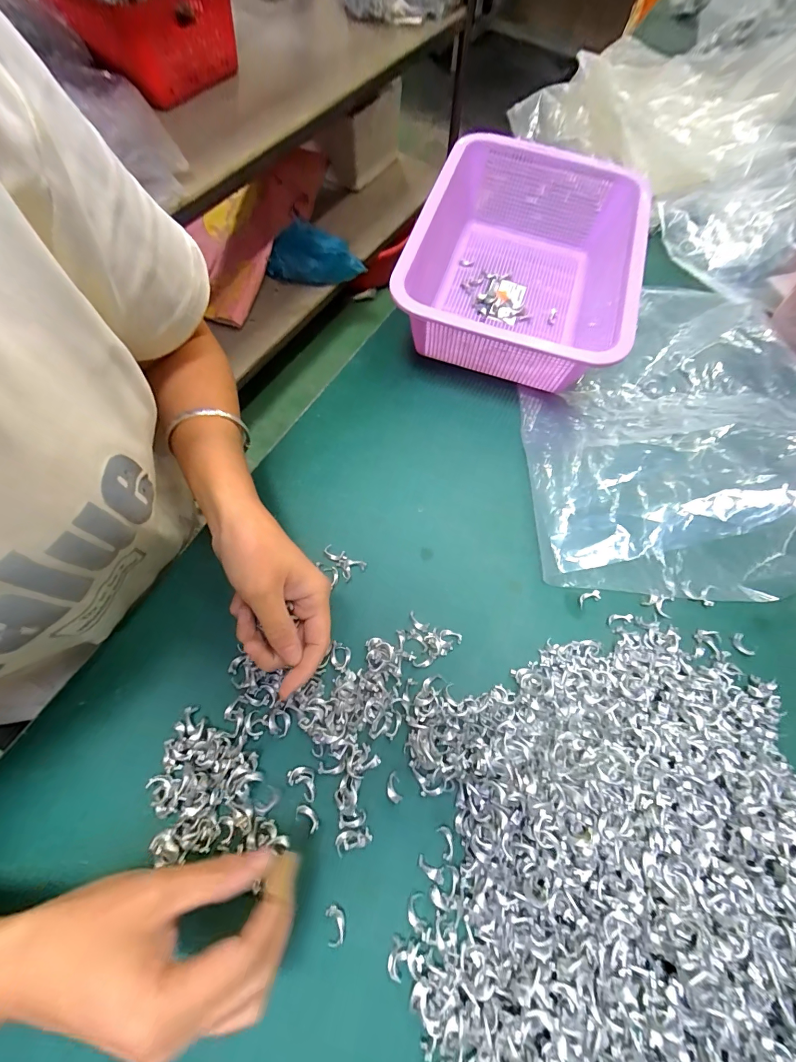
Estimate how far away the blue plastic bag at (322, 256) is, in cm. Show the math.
Edge pixels: (272, 245), (365, 272)
Physical size ≈ 28.2 cm
Size in the image = √((365 - 272)² + (272 - 245)²) = 97 px
Focal length ≈ 380 px
Depth = focal length · physical size / size in the image = 380 · 28.2 / 97 = 110.5 cm
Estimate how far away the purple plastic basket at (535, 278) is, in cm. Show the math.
Edge pixels: (394, 268), (635, 338)
Physical size ≈ 27.3 cm
Size in the image = √((635 - 394)² + (338 - 268)²) = 251 px
Depth = focal length · physical size / size in the image = 380 · 27.3 / 251 = 41.3 cm
